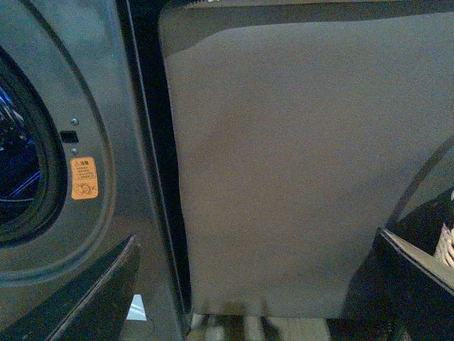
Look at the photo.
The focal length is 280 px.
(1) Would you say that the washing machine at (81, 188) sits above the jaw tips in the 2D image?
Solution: Yes.
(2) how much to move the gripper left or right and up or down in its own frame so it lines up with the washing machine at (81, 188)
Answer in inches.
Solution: Move 7.7 in left and 5.0 in down.
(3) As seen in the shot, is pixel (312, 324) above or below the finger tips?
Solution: Pixel (312, 324) appears below the finger tips in the shot.
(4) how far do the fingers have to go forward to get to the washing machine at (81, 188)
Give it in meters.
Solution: 0.225 m from the fingertips.
